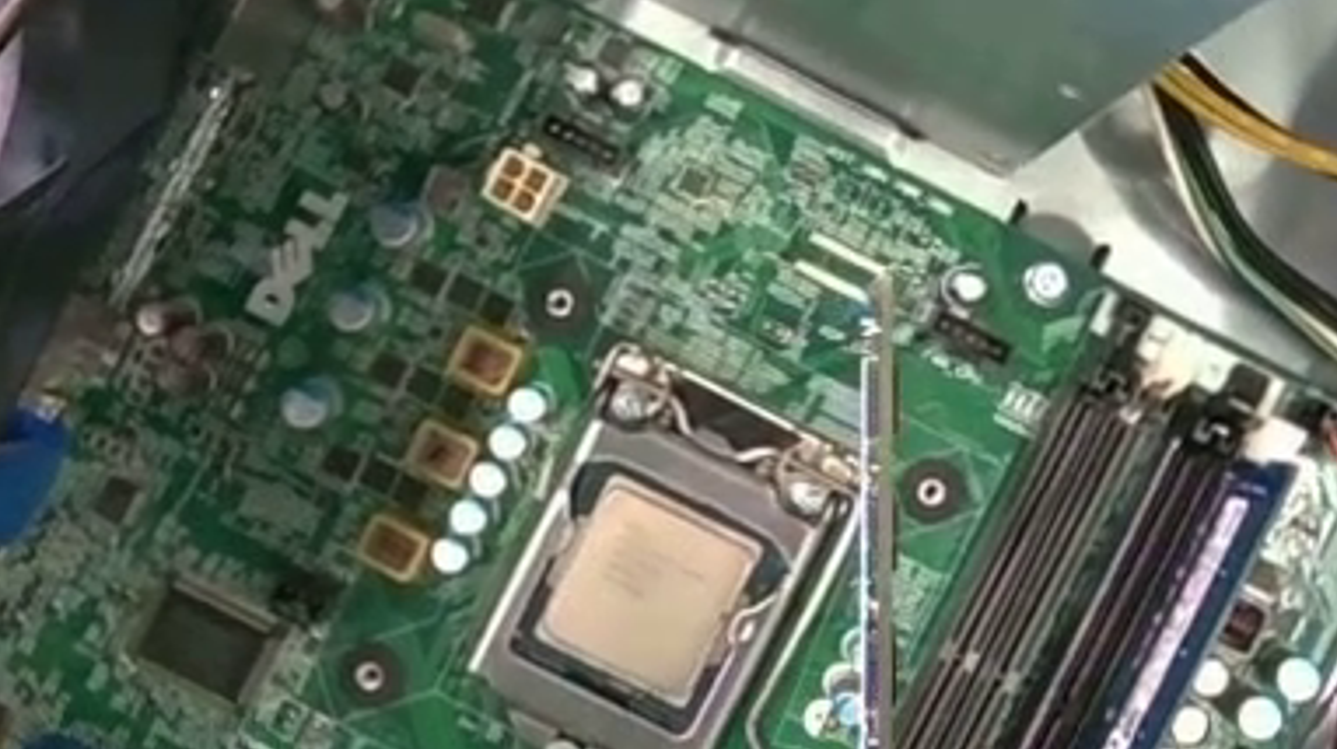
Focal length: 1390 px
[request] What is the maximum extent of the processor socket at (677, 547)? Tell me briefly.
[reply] Around 2.6 inches, longest side.
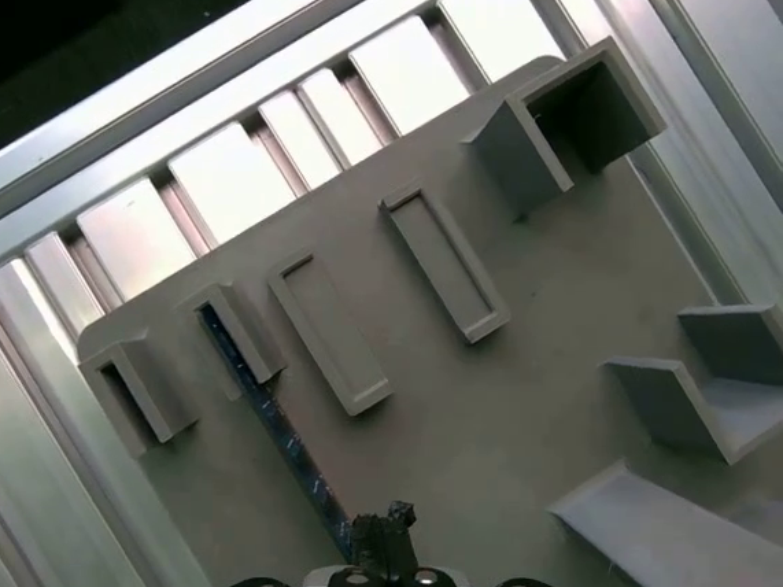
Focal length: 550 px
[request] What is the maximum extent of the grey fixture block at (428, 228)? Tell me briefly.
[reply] Around 2.2 inches, longest side.
